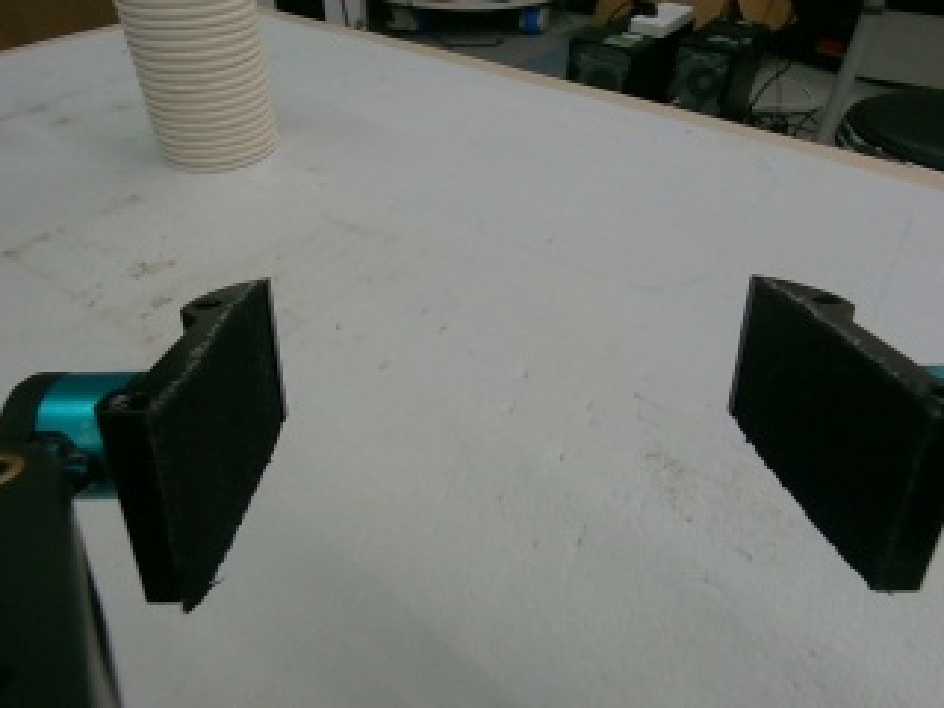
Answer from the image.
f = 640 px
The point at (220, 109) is 34 millimetres above the table.
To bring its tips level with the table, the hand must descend 94 millimetres.
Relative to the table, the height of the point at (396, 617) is 0 millimetres.
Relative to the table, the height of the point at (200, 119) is 30 millimetres.
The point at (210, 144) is 16 millimetres above the table.
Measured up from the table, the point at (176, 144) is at 15 millimetres.
